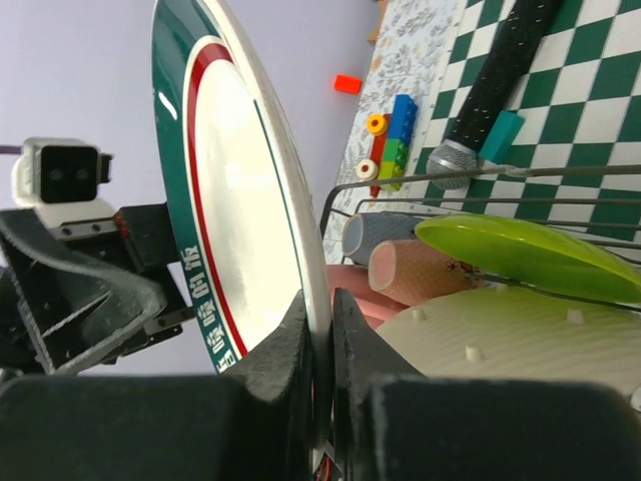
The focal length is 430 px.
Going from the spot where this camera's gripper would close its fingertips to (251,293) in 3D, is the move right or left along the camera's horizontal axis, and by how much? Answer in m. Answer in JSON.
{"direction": "left", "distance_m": 0.037}

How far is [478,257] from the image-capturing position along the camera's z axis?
0.320m

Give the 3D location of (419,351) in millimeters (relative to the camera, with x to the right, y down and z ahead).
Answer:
(61, 69, 268)

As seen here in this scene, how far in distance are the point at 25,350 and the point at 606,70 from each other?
0.508m

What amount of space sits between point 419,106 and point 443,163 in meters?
0.189

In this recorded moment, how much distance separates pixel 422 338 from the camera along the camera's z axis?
27.9 cm

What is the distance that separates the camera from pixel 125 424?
0.106ft

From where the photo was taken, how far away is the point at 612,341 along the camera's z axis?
233 millimetres

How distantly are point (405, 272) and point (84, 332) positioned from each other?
23.6 centimetres

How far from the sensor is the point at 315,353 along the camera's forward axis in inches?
3.53

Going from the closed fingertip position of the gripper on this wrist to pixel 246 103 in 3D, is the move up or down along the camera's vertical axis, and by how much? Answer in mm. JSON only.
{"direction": "up", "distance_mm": 75}

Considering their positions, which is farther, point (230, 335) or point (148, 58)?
point (148, 58)

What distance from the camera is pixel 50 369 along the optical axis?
228mm

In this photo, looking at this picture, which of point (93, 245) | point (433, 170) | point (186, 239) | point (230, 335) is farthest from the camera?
point (433, 170)

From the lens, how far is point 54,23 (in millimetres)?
670

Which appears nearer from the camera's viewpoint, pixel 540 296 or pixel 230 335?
pixel 230 335

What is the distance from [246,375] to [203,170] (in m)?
0.174

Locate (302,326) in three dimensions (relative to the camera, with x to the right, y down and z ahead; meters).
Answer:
(-0.004, 0.021, 0.105)

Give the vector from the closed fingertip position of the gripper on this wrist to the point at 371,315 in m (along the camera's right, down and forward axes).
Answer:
(0.047, 0.052, 0.268)

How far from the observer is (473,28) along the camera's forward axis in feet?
1.745

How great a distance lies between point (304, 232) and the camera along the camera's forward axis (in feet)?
0.340

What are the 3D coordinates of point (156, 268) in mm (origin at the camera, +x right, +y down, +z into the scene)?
(-116, 20, 307)

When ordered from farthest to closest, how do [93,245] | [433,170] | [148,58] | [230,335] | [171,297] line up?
1. [148,58]
2. [433,170]
3. [171,297]
4. [93,245]
5. [230,335]

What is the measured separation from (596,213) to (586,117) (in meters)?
0.088

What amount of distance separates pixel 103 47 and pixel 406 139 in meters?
0.509

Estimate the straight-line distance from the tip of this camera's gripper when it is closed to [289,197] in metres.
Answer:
0.056

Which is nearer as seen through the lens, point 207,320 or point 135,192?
point 207,320
